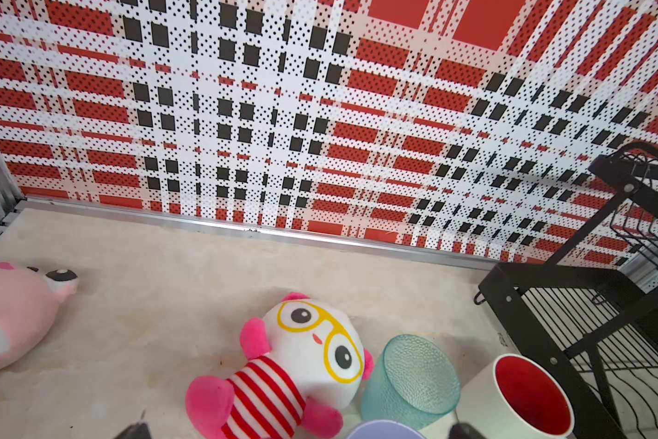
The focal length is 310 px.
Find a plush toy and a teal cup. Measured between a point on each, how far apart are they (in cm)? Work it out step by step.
Plush toy: pixel (308, 364), depth ≈ 30.4 cm
Teal cup: pixel (413, 387), depth ≈ 28.3 cm
Difference in the image plane ≈ 9.6 cm
Depth difference = 30.4 − 28.3 = 2.1 cm
Straight-line distance = √(difference in the image plane² + depth difference²) = √(9.6² + 2.1²) = 9.8 cm
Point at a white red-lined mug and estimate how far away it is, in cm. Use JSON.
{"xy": [527, 428], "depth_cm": 29.5}
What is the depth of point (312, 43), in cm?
39.1
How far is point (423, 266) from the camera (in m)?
0.563
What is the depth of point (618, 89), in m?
0.445
